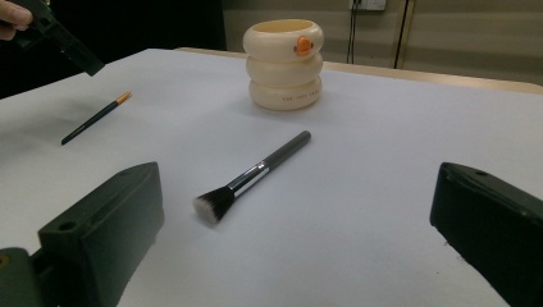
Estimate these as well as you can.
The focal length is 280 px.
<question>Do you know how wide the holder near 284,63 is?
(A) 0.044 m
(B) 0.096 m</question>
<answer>(B) 0.096 m</answer>
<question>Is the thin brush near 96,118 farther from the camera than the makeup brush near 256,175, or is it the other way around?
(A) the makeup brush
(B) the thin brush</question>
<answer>(B) the thin brush</answer>
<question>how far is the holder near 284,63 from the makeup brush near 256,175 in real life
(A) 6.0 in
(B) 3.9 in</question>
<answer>(A) 6.0 in</answer>
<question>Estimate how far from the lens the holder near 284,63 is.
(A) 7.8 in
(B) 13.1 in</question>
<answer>(B) 13.1 in</answer>
